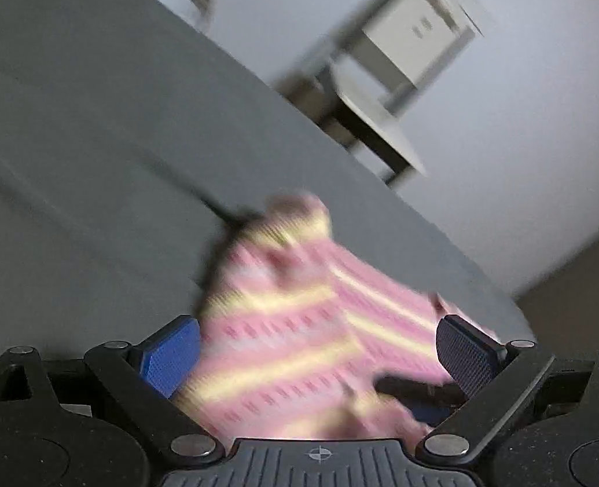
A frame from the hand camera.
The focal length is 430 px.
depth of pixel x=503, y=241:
7.6 ft.
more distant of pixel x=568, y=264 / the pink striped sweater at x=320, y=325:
Pixel x=568, y=264.
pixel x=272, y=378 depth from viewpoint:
0.8 ft.
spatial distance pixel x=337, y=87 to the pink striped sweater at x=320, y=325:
3.6 ft.
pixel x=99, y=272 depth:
0.7 ft.
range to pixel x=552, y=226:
7.5 ft.
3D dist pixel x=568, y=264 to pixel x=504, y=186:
2.8 ft.
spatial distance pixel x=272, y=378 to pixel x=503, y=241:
7.9 ft.
